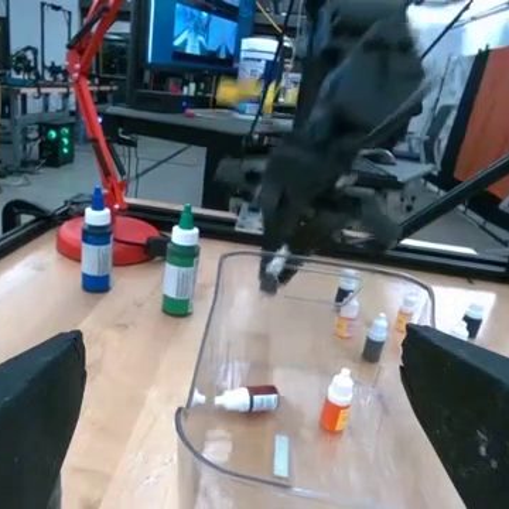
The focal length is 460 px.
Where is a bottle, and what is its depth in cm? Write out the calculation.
Position in the image: (183, 253)
Edge pixels: (176, 316), (187, 205)
Apparent span = √((187 − 176)² + (316 − 205)²) = 112 px
Actual span ≈ 11.7 cm
Distance = focal length × actual span ÷ apparent span = 460 × 11.7 ÷ 112 = 48.1 cm
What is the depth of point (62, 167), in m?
3.99
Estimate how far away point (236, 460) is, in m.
0.31
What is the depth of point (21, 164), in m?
3.58
